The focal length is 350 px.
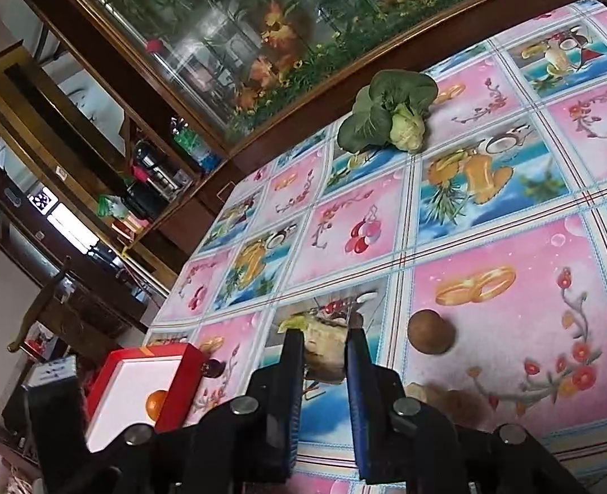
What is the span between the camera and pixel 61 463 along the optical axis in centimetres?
10.2

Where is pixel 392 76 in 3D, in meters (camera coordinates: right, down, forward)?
(0.097, -0.191, 0.346)

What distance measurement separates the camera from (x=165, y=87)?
136.7 centimetres

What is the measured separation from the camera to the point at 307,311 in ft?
0.961

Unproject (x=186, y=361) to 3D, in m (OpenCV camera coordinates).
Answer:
(-0.122, 0.117, 0.330)

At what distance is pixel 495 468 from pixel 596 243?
0.534 ft

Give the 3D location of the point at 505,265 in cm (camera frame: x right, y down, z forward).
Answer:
(12.3, 1.1, 18.5)

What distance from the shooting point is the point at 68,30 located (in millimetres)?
1219

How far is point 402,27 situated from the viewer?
1.009 meters

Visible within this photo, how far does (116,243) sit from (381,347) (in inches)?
89.57

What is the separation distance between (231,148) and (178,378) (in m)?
1.385

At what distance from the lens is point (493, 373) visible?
148 mm

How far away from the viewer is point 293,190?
0.529m

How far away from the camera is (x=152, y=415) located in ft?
0.960

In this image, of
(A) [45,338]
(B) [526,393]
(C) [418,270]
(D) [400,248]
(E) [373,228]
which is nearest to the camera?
(B) [526,393]

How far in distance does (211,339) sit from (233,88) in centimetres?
128.8

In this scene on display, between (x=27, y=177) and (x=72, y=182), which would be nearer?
(x=72, y=182)

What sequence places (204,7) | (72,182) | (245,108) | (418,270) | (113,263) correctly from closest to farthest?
(418,270) → (204,7) → (245,108) → (72,182) → (113,263)

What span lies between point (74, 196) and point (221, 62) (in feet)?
4.792

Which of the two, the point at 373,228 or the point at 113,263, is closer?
the point at 373,228

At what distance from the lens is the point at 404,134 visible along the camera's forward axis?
0.341 metres

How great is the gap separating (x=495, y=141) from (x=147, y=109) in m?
1.687

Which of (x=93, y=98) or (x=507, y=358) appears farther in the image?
(x=93, y=98)
